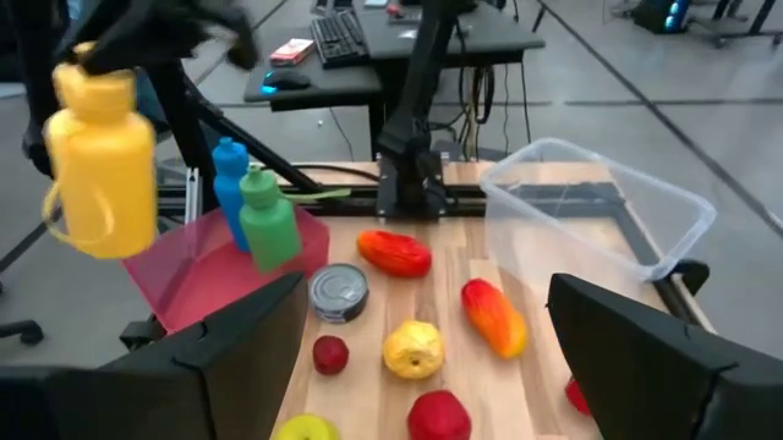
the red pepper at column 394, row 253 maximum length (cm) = 11
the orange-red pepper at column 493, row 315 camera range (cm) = 51
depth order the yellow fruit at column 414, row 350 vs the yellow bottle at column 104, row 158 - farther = yellow fruit
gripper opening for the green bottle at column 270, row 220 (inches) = 3
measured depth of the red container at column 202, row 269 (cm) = 65
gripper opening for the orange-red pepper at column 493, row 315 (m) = 0.06
